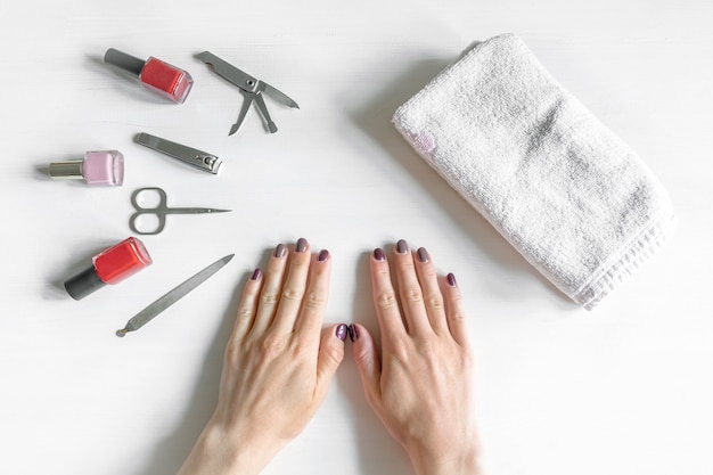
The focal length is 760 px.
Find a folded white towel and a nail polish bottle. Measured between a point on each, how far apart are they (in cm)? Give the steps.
Folded white towel: at (540, 169), depth ≈ 63.0 cm
Nail polish bottle: at (109, 268), depth ≈ 63.0 cm
Difference in the image plane ≈ 36.4 cm
Depth difference = 63.0 - 63.0 = 0.0 cm
Straight-line distance = √(difference in the image plane² + depth difference²) = √(36.4² + 0.0²) = 36.4 cm
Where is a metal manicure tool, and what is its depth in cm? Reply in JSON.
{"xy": [172, 296], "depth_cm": 65.0}
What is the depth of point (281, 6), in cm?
67.6
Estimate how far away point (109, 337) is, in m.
0.652
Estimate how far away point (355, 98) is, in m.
0.670
